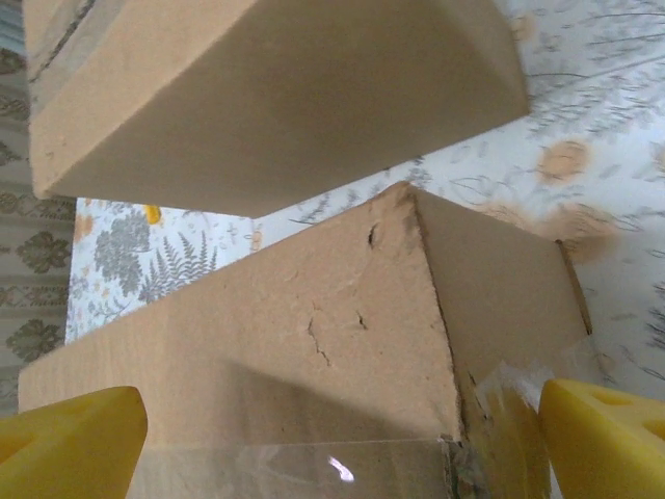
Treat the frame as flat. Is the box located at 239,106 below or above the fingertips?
above

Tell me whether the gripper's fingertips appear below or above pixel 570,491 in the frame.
above

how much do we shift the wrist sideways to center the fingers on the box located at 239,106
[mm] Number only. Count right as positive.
-40

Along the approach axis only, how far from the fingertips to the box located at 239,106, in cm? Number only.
10.6

